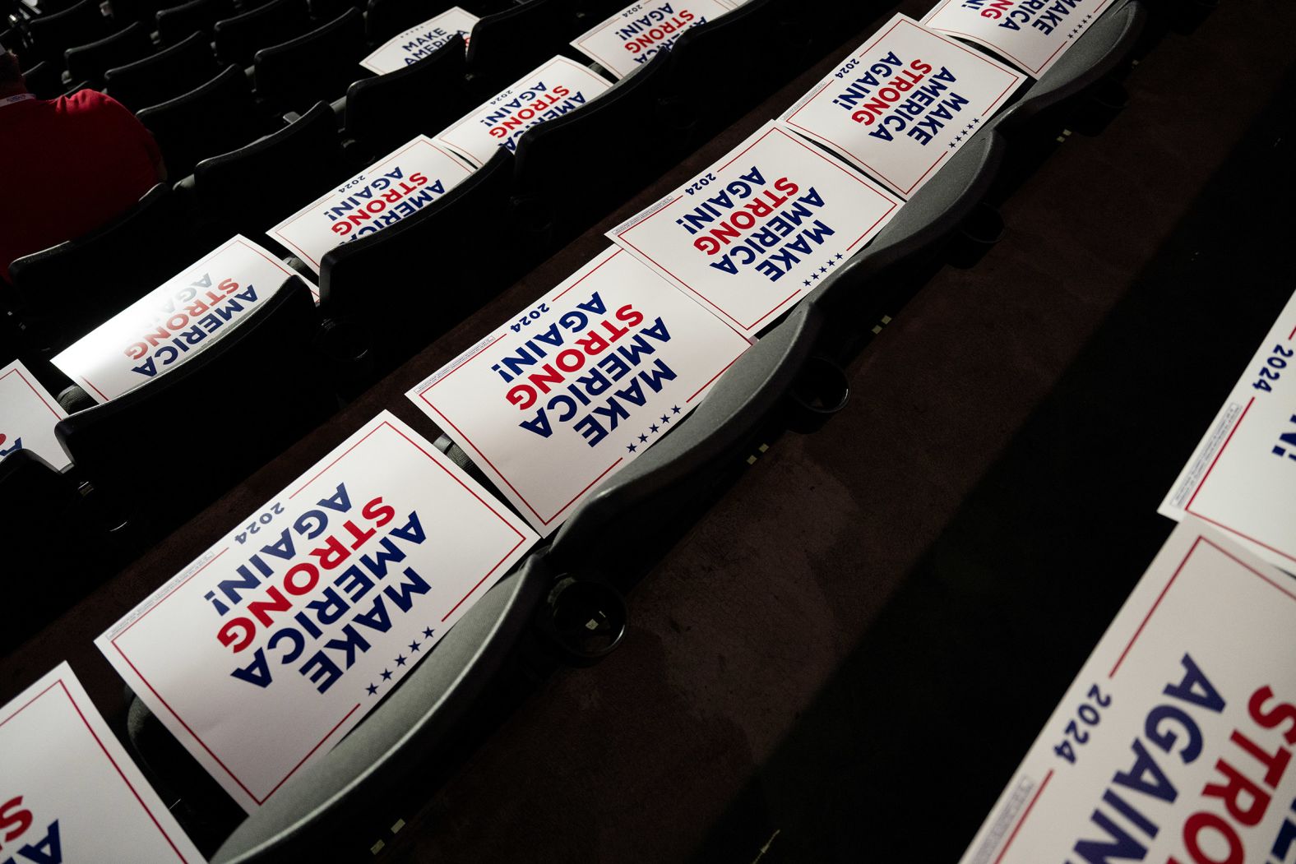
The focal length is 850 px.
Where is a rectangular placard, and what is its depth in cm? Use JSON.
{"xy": [317, 607], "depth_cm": 117.0}
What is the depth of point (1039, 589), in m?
1.54
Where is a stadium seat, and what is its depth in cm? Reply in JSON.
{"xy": [218, 393], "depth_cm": 138.1}
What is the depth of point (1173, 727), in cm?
89.8
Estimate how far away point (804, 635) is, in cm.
147.0
